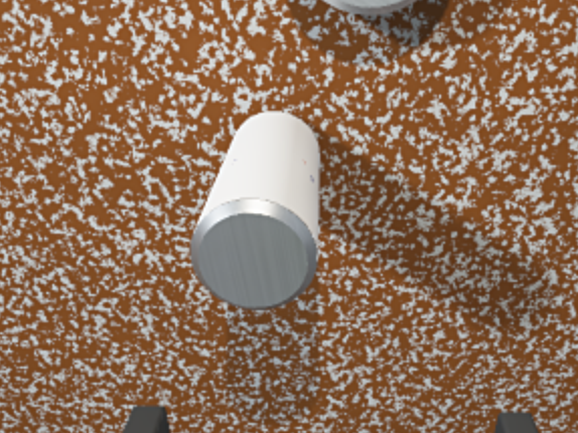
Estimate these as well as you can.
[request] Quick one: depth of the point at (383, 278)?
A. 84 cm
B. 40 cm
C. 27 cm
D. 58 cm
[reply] B.
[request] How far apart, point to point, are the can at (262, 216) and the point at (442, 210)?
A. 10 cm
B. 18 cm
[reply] B.
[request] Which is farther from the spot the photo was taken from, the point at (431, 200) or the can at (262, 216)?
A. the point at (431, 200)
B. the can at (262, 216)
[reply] A.
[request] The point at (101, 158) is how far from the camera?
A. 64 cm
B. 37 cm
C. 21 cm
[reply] B.
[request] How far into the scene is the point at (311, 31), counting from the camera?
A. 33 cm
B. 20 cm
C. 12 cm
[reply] A.
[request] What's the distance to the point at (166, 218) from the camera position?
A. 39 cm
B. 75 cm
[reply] A.
